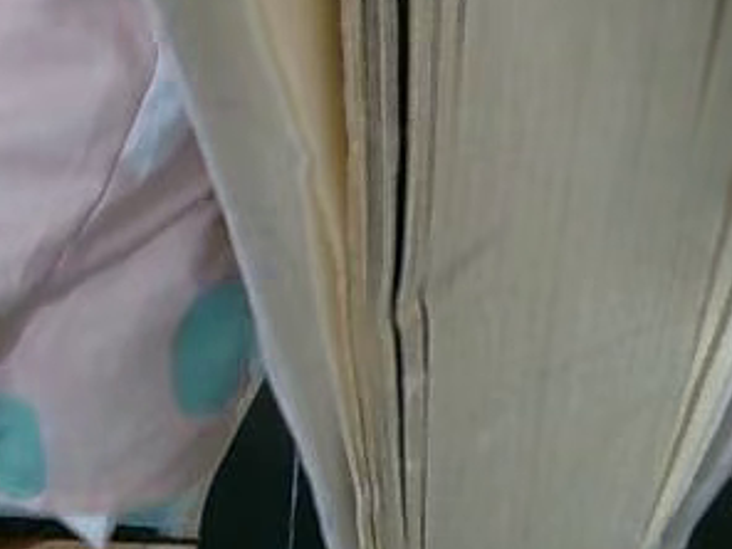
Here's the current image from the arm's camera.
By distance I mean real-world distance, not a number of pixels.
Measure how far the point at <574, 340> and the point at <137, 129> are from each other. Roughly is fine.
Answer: About 23 cm apart.
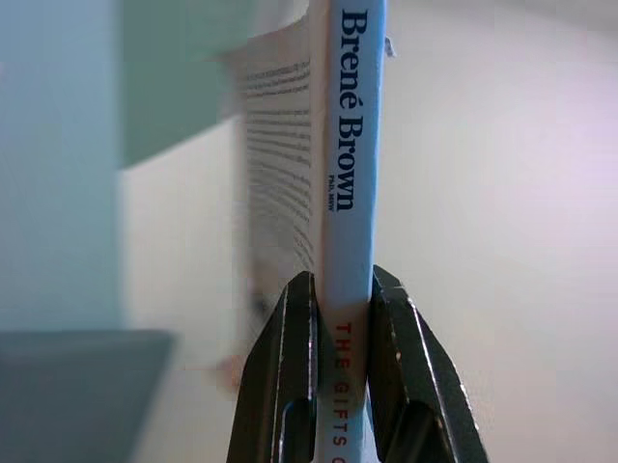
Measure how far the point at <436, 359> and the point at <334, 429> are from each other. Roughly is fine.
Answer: About 4 cm apart.
